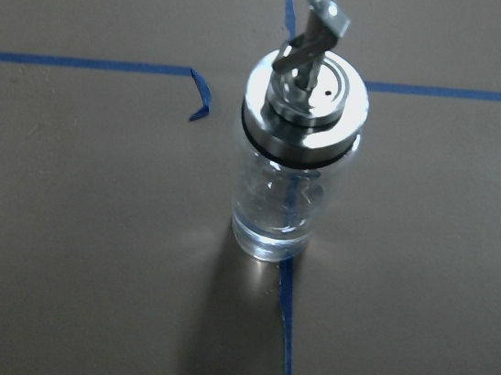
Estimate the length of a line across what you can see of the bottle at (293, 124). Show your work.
Physical size ~ 5.3 cm
Edge pixels: (242, 109), (358, 143)
Size in the image = sqrt((358 - 242)**2 + (143 - 109)**2) = 121 px
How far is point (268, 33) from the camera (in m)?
0.395
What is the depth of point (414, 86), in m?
0.389
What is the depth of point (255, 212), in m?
0.239
